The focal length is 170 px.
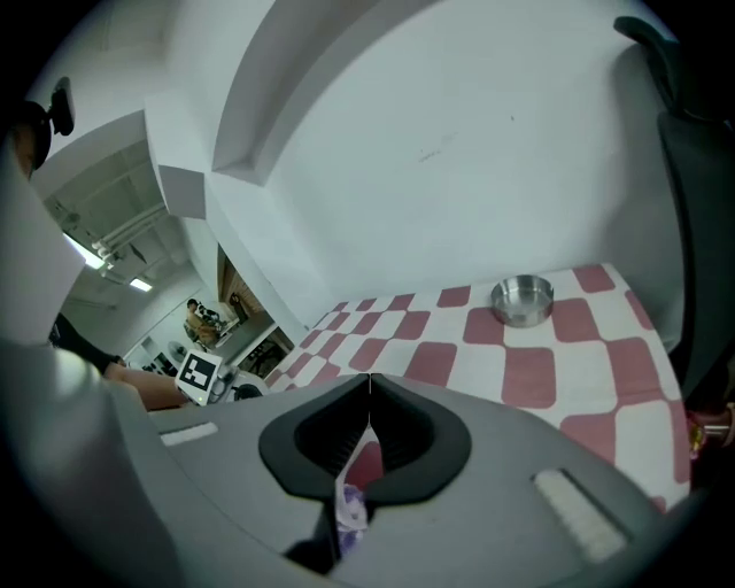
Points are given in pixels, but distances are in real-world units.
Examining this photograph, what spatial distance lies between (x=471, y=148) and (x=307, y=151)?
0.426 meters

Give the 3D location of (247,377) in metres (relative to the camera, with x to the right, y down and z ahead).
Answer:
(-0.235, 0.168, 0.272)

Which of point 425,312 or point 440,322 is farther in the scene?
point 425,312

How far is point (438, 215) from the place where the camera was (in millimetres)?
348

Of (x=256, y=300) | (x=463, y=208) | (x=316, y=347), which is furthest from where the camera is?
(x=256, y=300)

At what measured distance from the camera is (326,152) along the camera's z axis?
0.380 m

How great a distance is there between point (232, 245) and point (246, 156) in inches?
14.85

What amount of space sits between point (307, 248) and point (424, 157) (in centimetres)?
52.7

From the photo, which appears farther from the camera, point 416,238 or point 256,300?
point 256,300

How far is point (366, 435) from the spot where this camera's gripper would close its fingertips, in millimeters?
172

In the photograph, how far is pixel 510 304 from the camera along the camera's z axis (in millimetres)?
243

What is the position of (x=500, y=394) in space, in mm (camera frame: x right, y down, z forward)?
(153, 123, 156)

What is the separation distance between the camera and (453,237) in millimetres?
357

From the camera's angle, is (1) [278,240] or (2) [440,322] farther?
(1) [278,240]

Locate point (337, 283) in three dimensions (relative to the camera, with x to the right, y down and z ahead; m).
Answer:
(-0.130, -0.028, 0.685)

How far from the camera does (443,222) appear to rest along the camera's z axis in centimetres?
34.9

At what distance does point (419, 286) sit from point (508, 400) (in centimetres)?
35.9

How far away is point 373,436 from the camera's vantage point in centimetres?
19.0

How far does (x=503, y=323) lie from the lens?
0.231m

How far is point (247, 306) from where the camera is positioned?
7.378 feet

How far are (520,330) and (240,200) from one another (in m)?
0.882

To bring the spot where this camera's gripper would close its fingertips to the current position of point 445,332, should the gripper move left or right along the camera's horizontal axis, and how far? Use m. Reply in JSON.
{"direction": "right", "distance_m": 0.141}

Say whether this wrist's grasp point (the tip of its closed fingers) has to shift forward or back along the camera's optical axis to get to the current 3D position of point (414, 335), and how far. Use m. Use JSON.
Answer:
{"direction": "forward", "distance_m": 0.217}

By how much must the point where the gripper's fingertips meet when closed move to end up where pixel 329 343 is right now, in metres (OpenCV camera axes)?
(-0.104, 0.096, 0.351)

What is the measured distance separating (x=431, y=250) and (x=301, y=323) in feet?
1.800

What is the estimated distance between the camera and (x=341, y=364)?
0.355 metres

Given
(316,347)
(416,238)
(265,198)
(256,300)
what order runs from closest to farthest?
1. (416,238)
2. (316,347)
3. (265,198)
4. (256,300)
